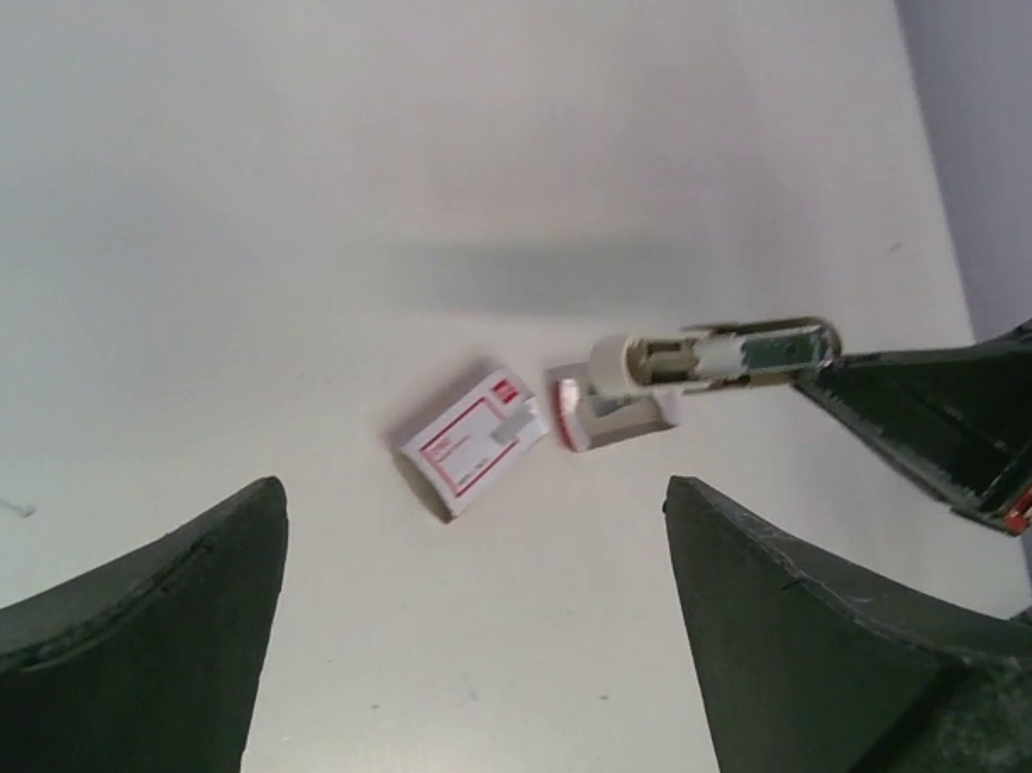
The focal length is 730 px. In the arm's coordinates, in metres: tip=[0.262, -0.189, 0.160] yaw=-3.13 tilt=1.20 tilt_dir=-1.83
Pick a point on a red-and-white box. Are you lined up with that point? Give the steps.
Red-and-white box: pixel (468, 446)
Going straight down, the gripper lands at: (250, 536)
Error right in the picture ~ 0.083 m
Error up in the picture ~ 0.040 m
Picture right, in the arm's axes = (cos(yaw), sin(yaw)) = (cos(-3.13), sin(-3.13)) = (-1.000, -0.012)
Picture up, in the arm's axes = (-sin(yaw), cos(yaw)) = (0.012, -1.000)
Move = error right * picture right + error up * picture up = 0.083 * (-1.000, -0.012) + 0.040 * (0.012, -1.000) = (-0.083, -0.041) m
Goal = tip + move = (0.262, -0.189) + (-0.083, -0.041) = (0.179, -0.230) m
Length of the move = sqrt((-0.083)**2 + (-0.041)**2) = 0.093 m
Lined up (within 0.02 m)? 0.093 >= 0.02, so no
